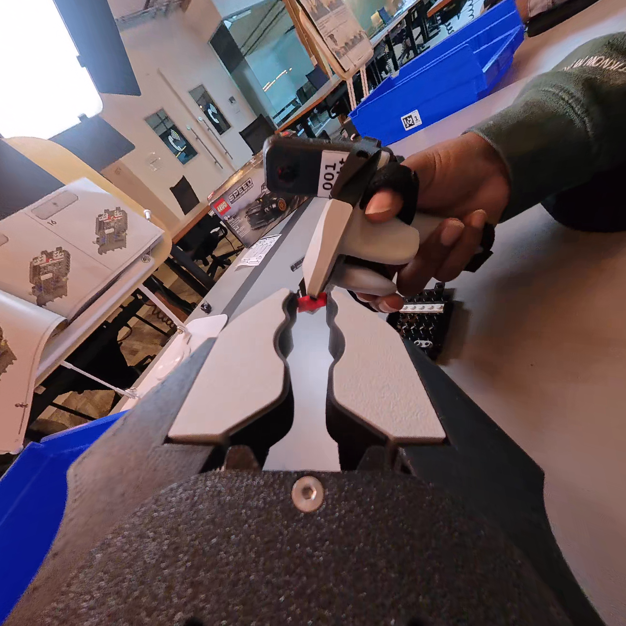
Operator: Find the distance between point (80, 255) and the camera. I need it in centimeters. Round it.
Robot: ~35 centimeters.
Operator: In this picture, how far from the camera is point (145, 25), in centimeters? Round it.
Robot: ~415 centimeters.
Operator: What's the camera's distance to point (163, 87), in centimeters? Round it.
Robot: ~438 centimeters.
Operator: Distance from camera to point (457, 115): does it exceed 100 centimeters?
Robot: No.
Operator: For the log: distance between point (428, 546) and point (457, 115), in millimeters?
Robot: ~671 millimeters.
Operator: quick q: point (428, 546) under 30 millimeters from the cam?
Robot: No.
